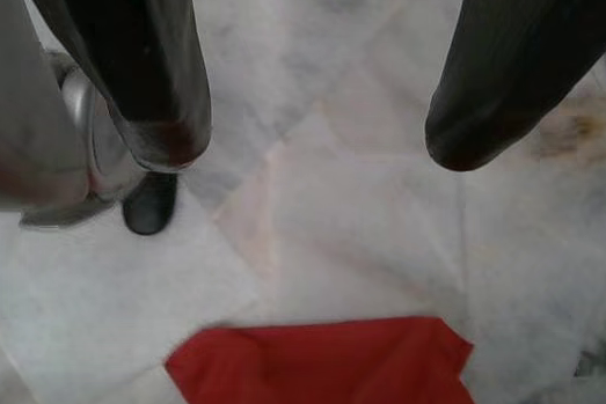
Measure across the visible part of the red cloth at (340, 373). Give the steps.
Actual size ≈ 35.9 cm
Edges: (169, 373), (459, 373)
Apparent size = 459 − 169 = 290 px
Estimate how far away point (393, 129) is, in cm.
64.6
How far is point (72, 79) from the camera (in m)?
0.242
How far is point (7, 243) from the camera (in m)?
0.583
